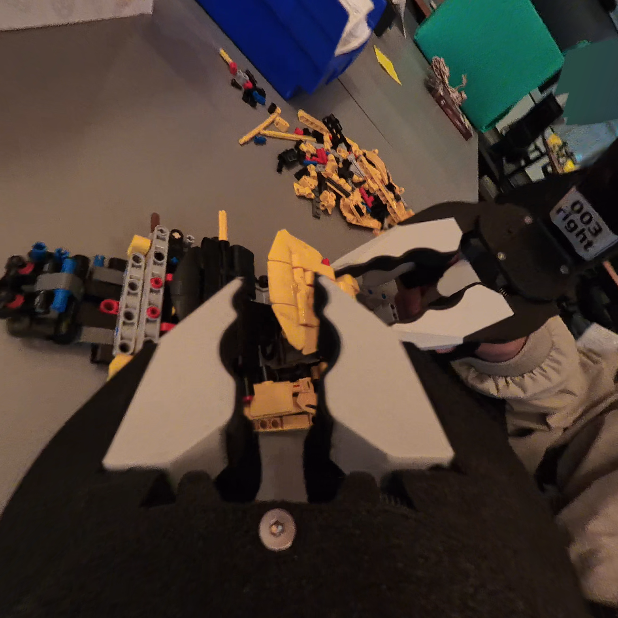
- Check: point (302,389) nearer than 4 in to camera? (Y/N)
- N
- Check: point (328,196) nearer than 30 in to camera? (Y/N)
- Y
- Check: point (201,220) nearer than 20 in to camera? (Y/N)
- Y
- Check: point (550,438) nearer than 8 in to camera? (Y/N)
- N
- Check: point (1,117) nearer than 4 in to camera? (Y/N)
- N
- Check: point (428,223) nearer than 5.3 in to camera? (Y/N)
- N
